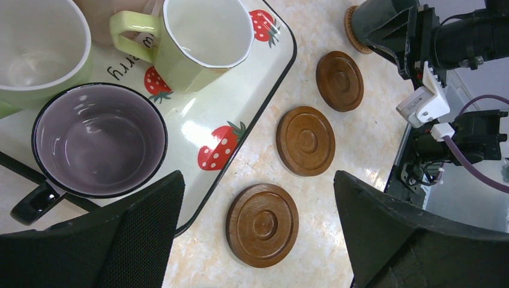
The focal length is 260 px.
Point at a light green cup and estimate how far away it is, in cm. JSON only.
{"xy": [202, 30], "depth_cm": 27.9}
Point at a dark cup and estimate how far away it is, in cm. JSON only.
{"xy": [99, 134], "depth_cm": 26.3}
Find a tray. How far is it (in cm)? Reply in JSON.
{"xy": [210, 116], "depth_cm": 33.4}
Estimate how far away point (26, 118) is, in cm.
23.9
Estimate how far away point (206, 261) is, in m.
0.31
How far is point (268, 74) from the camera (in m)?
0.39
